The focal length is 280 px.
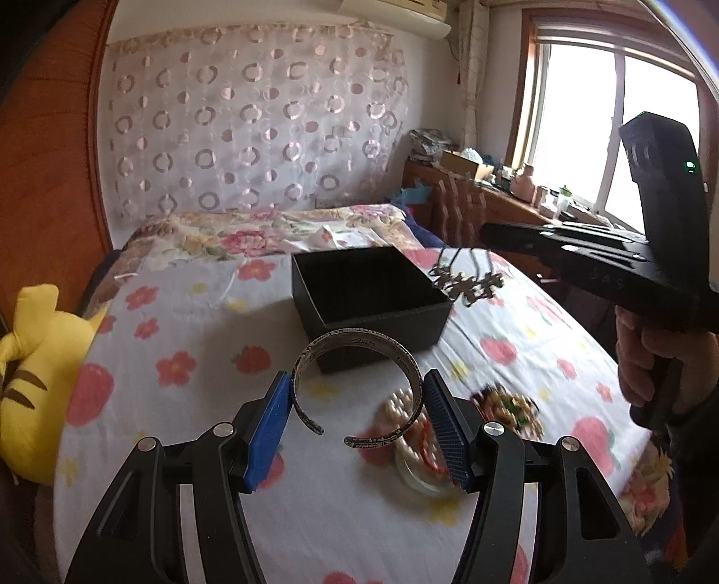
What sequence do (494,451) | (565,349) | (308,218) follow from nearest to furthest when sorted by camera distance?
(494,451) → (565,349) → (308,218)

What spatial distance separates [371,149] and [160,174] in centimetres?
163.9

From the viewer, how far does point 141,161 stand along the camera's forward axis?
1300 millimetres

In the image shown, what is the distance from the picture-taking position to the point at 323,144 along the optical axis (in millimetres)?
1819

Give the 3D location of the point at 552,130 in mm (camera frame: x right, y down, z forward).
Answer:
(1379, -1246, 1305)

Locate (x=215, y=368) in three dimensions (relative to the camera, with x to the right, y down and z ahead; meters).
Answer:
(-0.132, 0.058, 0.225)

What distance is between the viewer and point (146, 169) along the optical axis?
1353 millimetres

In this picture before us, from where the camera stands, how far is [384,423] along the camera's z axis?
0.21 meters

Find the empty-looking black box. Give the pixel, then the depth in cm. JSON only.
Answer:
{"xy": [369, 292], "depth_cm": 34.1}

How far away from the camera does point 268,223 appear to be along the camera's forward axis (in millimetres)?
1205

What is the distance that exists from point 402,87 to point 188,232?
192.8 cm

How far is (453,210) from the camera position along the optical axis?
1.73 metres

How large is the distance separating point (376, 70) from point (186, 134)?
4.835ft

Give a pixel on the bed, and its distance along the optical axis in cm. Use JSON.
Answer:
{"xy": [180, 324], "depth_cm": 26.2}

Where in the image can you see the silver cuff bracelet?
(357, 387)

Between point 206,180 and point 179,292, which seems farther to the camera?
point 206,180

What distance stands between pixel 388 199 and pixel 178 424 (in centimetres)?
228.8

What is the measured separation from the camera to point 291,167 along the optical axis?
6.050 feet

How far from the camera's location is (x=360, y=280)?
0.33 meters

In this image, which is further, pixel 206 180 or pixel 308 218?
pixel 206 180
